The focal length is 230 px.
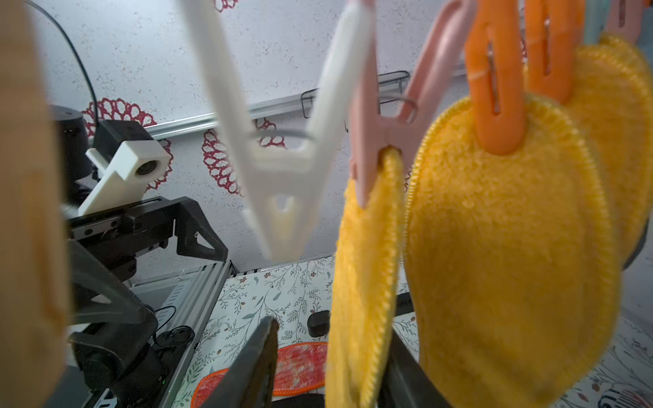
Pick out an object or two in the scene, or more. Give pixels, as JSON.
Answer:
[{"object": "white peg", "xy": [282, 169]}, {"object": "pink peg", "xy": [374, 159]}]

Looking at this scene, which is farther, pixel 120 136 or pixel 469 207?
pixel 120 136

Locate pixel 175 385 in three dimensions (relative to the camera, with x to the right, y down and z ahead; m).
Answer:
(-0.249, 0.289, 0.381)

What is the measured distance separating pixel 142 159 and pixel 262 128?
39.4cm

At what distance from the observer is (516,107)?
8.2cm

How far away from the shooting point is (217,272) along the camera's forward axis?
0.636 meters

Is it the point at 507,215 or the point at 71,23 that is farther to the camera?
the point at 71,23

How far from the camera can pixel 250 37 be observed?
48.6 centimetres

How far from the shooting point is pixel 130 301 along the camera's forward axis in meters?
0.167

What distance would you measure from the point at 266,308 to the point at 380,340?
48.6 cm

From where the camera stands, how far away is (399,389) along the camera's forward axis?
0.063 metres

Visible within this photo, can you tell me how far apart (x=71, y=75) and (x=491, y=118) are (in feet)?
2.476

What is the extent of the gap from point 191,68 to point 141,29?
106mm

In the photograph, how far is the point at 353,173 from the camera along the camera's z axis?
70 mm

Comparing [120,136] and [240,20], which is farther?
[240,20]

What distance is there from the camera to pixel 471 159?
0.318 ft

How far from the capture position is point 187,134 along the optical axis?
1.796 ft

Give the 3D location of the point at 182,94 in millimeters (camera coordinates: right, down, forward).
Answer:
(-319, -221, 514)
